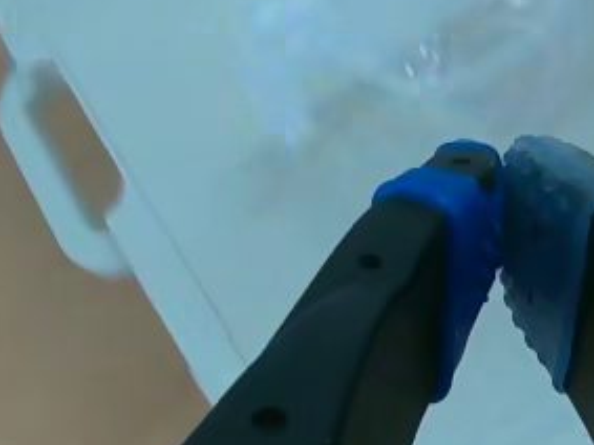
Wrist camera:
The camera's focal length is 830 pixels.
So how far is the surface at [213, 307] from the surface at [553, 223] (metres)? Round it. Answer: 0.26
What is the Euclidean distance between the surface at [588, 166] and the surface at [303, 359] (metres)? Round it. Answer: 0.06
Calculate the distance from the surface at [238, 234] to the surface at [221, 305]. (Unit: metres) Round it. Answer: 0.03
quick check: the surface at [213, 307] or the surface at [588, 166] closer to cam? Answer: surface at [588, 166]
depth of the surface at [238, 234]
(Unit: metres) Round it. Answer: 0.37
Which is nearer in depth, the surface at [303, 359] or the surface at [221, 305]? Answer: surface at [303, 359]
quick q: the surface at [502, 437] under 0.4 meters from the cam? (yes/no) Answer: Yes
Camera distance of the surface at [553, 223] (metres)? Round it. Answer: 0.11
